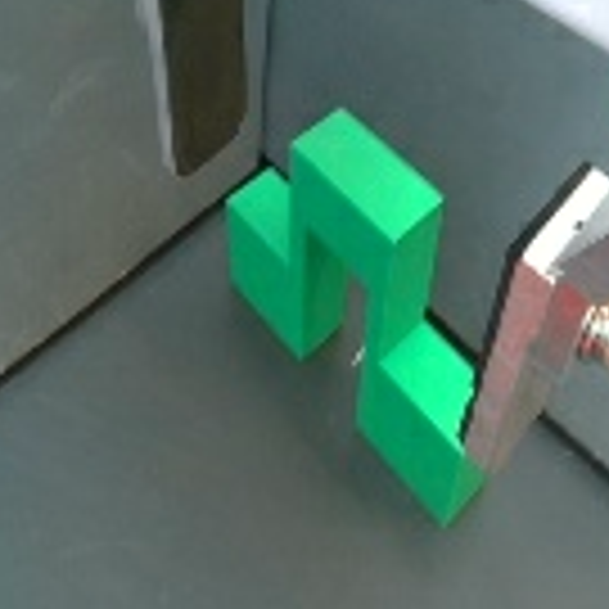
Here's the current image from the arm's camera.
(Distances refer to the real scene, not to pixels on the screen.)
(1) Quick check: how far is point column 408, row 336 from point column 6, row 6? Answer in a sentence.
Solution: The distance from point column 408, row 336 to point column 6, row 6 is 23.7cm.
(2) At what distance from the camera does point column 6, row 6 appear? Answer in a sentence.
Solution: In camera coordinates, point column 6, row 6 has a depth of 36.7cm.
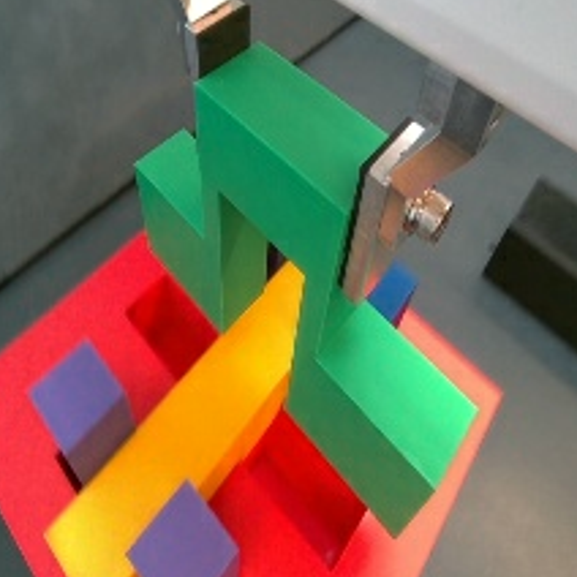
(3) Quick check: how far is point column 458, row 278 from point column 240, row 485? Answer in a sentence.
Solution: The distance from point column 458, row 278 to point column 240, row 485 is 24.9cm.
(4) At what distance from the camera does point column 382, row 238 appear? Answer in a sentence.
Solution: In camera coordinates, point column 382, row 238 has a depth of 11.5cm.
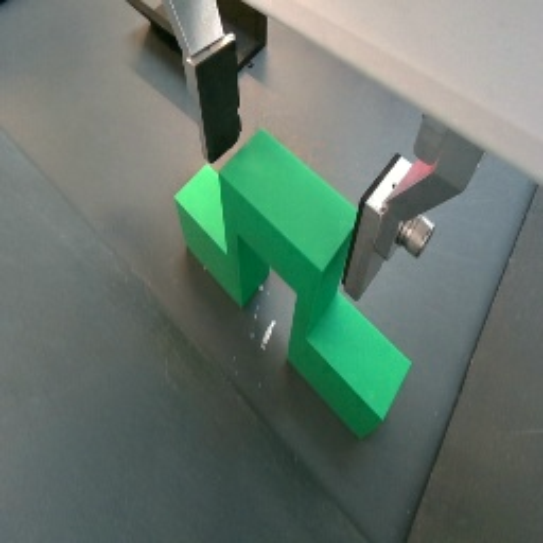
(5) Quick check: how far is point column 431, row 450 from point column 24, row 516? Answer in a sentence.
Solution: The distance from point column 431, row 450 to point column 24, row 516 is 20.8cm.
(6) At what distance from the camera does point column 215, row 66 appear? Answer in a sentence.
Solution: In camera coordinates, point column 215, row 66 has a depth of 14.8cm.
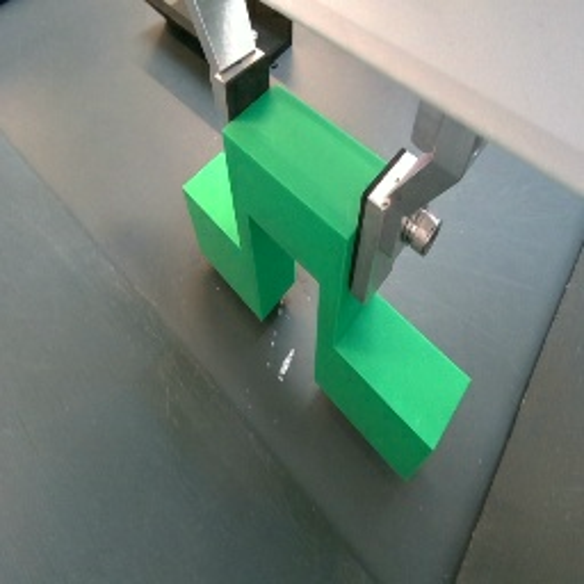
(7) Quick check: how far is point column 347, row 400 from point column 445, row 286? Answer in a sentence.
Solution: The distance from point column 347, row 400 to point column 445, row 286 is 10.5cm.
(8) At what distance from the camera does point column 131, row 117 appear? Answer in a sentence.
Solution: In camera coordinates, point column 131, row 117 has a depth of 30.5cm.
